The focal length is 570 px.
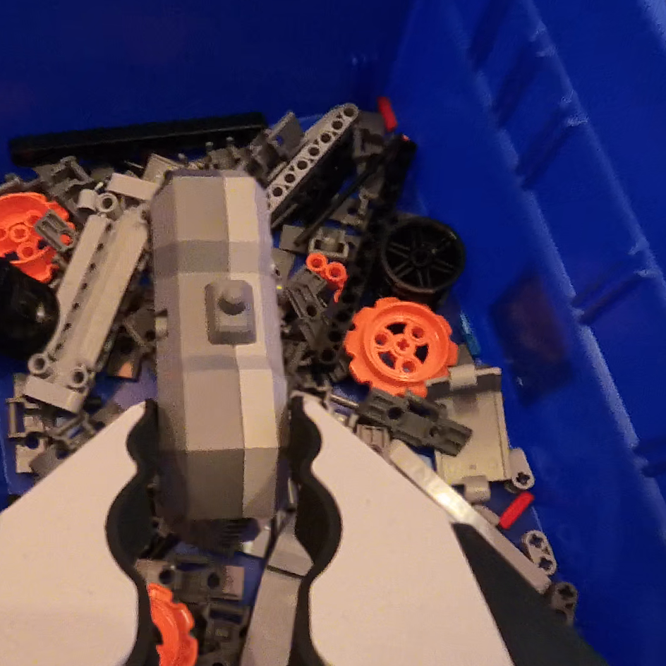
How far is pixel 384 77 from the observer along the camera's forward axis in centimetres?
26.8

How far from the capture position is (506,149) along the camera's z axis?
210 mm

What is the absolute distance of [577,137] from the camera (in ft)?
0.605

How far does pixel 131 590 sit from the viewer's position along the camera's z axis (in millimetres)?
70

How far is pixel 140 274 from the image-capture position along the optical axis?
211 millimetres

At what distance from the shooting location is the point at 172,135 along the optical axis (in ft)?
0.791

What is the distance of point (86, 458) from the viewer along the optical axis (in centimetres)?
9.9

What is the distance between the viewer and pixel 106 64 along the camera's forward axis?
0.714 feet

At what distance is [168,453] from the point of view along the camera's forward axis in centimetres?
13.1

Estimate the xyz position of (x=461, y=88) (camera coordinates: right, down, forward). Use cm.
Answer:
(3.8, -7.7, 22.8)
